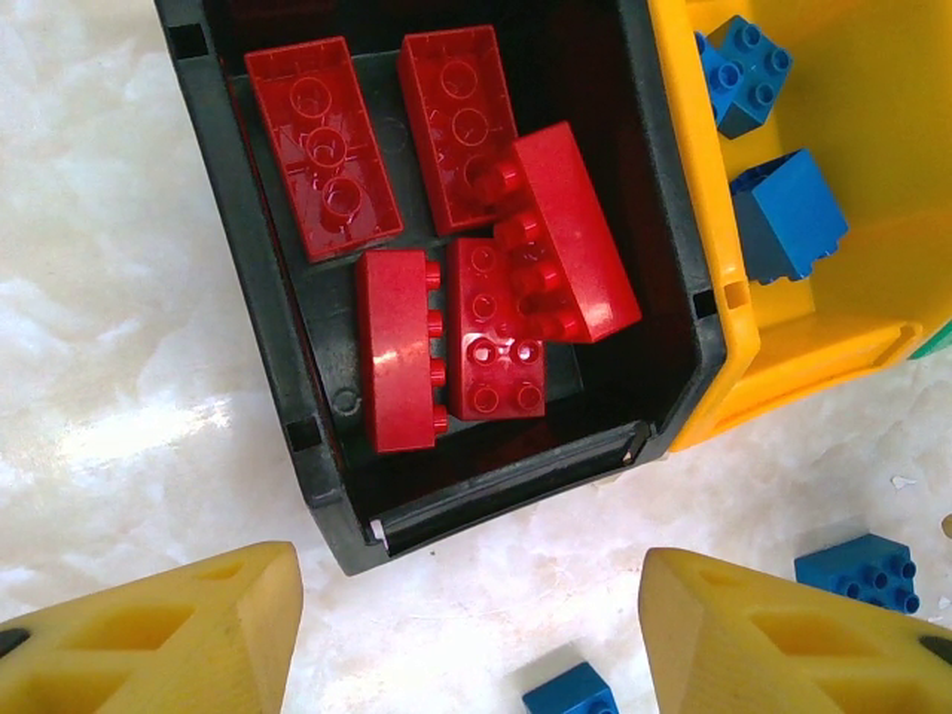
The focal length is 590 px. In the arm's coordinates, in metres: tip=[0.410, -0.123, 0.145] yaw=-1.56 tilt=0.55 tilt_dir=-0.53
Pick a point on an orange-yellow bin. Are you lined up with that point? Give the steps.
Orange-yellow bin: pixel (833, 357)
Spot straight below the gripper: (371, 462)
Gap right in the picture ≈ 0.168 m
Gap up in the picture ≈ 0.037 m
Picture right, in the arm's axes = (cos(yaw), sin(yaw)) = (cos(-1.56), sin(-1.56)) = (0.011, -1.000)
Picture up, in the arm's axes = (-sin(yaw), cos(yaw)) = (1.000, 0.011)
Move = gap right × picture right + gap up × picture up = 0.168 × (0.011, -1.000) + 0.037 × (1.000, 0.011) = (0.039, -0.168) m
New position = tip + move = (0.410, -0.123) + (0.039, -0.168) = (0.449, -0.291) m
Length of the move = √(0.039² + (-0.168)²) = 0.172 m
Lined up (within 0.02 m)? 0.172 ≥ 0.02, so no
